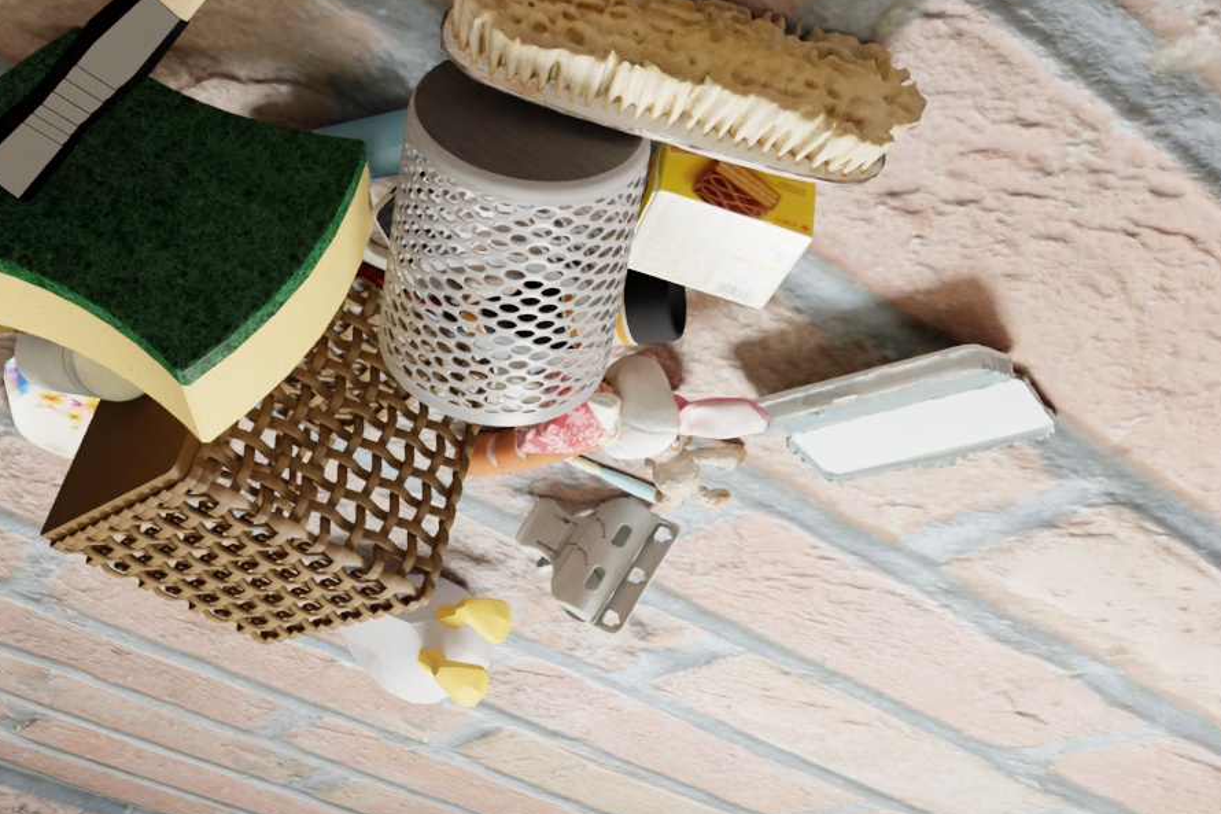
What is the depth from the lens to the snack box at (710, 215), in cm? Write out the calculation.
Opposite edges: (643, 203), (809, 245)
Physical span parallel to the image plane: about 11.2 cm
Span in pixels = sqrt((809 - 643)^2 + (245 - 203)^2) = 171 px
Focal length: about 1260 px
Depth = focal length * physical span / span in pixels = 1260 * 11.2 / 171 = 82.5 cm
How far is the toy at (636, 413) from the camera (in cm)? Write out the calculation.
Opposite edges: (513, 455), (753, 401)
Physical span parallel to the image plane: about 18.6 cm
Span in pixels = sqrt((753 - 513)^2 + (455 - 401)^2) = 246 px
Depth = focal length * physical span / span in pixels = 1260 * 18.6 / 246 = 95.3 cm
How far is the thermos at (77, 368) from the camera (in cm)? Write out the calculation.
Opposite edges: (14, 346), (143, 394)
Physical span parallel to the image plane: about 11.1 cm
Span in pixels = sqrt((143 - 14)^2 + (394 - 346)^2) = 138 px
Depth = focal length * physical span / span in pixels = 1260 * 11.1 / 138 = 101.3 cm
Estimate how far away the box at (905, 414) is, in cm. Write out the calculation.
Opposite edges: (788, 445), (1031, 383)
Physical span parallel to the image plane: about 19.7 cm
Span in pixels = sqrt((1031 - 788)^2 + (445 - 383)^2) = 251 px
Depth = focal length * physical span / span in pixels = 1260 * 19.7 / 251 = 98.9 cm
